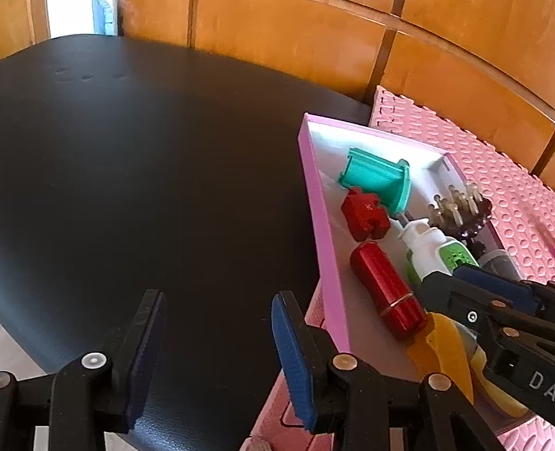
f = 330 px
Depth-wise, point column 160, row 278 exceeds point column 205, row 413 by 6.0 cm.
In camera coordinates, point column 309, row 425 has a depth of 7.1 cm.
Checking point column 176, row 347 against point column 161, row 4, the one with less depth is point column 176, row 347.
